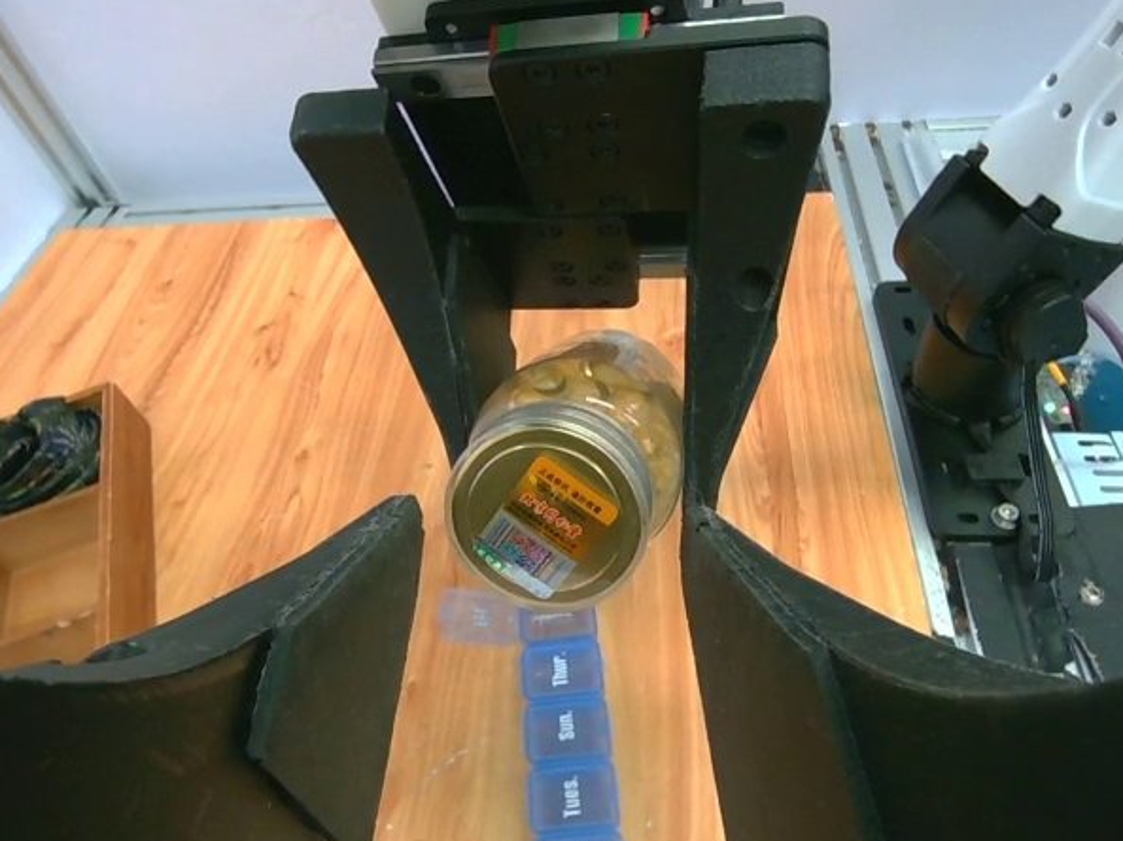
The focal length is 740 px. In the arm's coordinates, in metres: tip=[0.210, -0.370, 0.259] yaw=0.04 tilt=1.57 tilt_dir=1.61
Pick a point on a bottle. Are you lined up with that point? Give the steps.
Bottle: pixel (564, 480)
Going straight down, the gripper lands at: (623, 797)
Offset right in the picture ≈ 0.007 m, ignoring height (the point only appears left of the landing spot because of the viewpoint)
Offset up in the picture ≈ -0.002 m
Picture right, in the arm's axes = (cos(yaw), sin(yaw)) = (cos(0.04), sin(0.04)) = (0.999, 0.040)
Picture up, in the arm's axes = (-sin(yaw), cos(yaw)) = (-0.040, 0.999)
Move = offset right * picture right + offset up * picture up = 0.007 * (0.999, 0.040) + (-0.002) * (-0.040, 0.999) = (0.007, -0.002) m
Target = tip + move = (0.210, -0.370) + (0.007, -0.002) = (0.217, -0.372) m
Distance to move = sqrt(0.007^2 + (-0.002)^2) = 0.007 m
Lined up (within 0.02 m)? 0.007 < 0.02, so yes
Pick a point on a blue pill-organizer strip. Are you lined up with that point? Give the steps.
Blue pill-organizer strip: pixel (570, 738)
Going straight down, the gripper lands at: (623, 797)
Offset right in the picture ≈ -0.023 m
Offset up in the picture ≈ 0.024 m
Picture right, in the arm's axes = (cos(yaw), sin(yaw)) = (cos(0.04), sin(0.04)) = (0.999, 0.040)
Picture up, in the arm's axes = (-sin(yaw), cos(yaw)) = (-0.040, 0.999)
Move = offset right * picture right + offset up * picture up = -0.023 * (0.999, 0.040) + 0.024 * (-0.040, 0.999) = (-0.024, 0.023) m
Target = tip + move = (0.210, -0.370) + (-0.024, 0.023) = (0.186, -0.347) m
Distance to move = sqrt((-0.024)^2 + 0.023^2) = 0.033 m
Lined up (within 0.02 m)? 0.033 >= 0.02, so no
